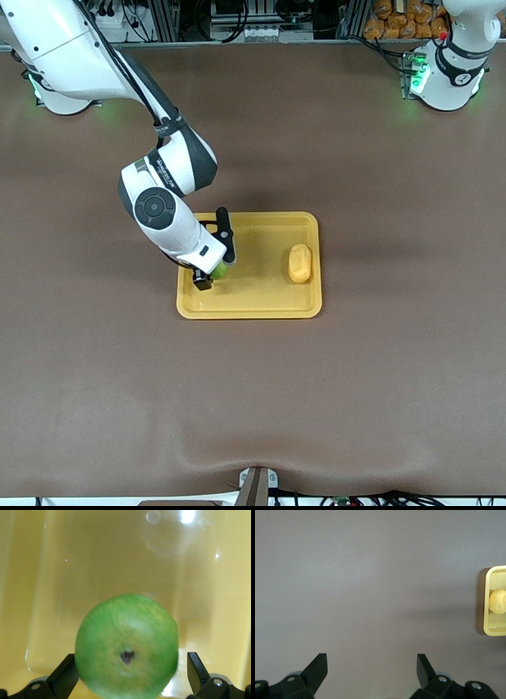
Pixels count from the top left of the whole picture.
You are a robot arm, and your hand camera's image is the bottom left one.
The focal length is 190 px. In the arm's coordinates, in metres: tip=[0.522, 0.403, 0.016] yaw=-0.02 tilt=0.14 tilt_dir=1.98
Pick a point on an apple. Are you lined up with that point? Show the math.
Apple: pixel (133, 672)
Going straight down, the gripper lands at: (133, 656)
Gap right in the image ≈ 0.006 m
Gap up in the image ≈ 0.008 m, after correcting for the viewing angle (in raw pixels, the point is below the landing spot)
Image right, in the arm's axes = (cos(yaw), sin(yaw)) = (cos(-0.02), sin(-0.02)) = (1.000, -0.020)
Image up, in the arm's axes = (-sin(yaw), cos(yaw)) = (0.020, 1.000)
Move = gap right × image right + gap up × image up = 0.006 × (1.000, -0.020) + 0.008 × (0.020, 1.000) = (0.006, 0.008) m
Target = tip + move = (0.522, 0.403) + (0.006, 0.008) = (0.528, 0.411) m
Distance to move = √(0.006² + 0.008²) = 0.010 m
Lined up (within 0.02 m)? 0.010 < 0.02, so yes
